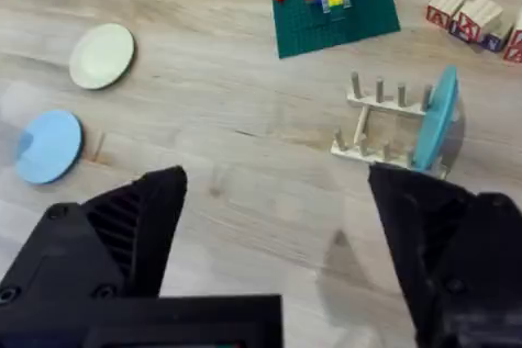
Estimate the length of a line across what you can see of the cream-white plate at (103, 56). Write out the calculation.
Real span ≈ 11.6 cm
Edge pixels: (86, 89), (118, 25)
Span in pixels = √((118 - 86)² + (89 - 25)²) = 72 px
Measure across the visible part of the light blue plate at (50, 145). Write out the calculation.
Real span ≈ 11.5 cm
Edge pixels: (41, 184), (59, 110)
Span in pixels = √((59 - 41)² + (184 - 110)²) = 76 px
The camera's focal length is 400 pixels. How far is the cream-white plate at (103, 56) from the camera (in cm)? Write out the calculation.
Distance = focal length × real span / span in pixels = 400 × 11.6 / 72 = 64.4 cm
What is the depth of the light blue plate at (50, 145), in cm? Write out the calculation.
Distance = focal length × real span / span in pixels = 400 × 11.5 / 76 = 60.5 cm
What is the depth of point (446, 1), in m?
0.470
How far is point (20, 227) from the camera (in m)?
0.569
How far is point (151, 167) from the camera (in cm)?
54.2
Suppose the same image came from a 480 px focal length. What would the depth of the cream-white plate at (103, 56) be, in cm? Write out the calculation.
Distance = focal length × real span / span in pixels = 480 × 11.6 / 72 = 77.3 cm
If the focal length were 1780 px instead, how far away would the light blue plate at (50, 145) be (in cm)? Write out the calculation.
Distance = focal length × real span / span in pixels = 1780 × 11.5 / 76 = 269.3 cm
